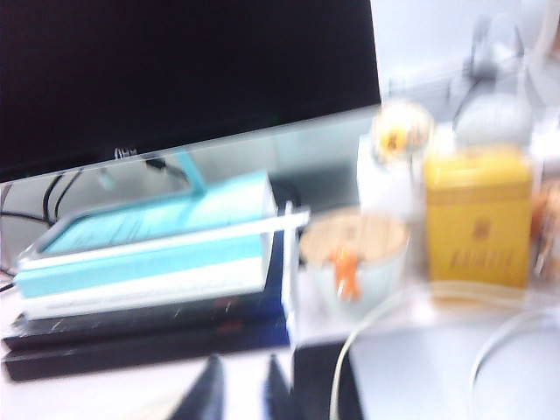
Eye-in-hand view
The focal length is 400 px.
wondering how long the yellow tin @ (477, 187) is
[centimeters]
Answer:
13.3 cm
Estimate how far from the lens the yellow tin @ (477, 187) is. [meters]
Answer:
0.332 m
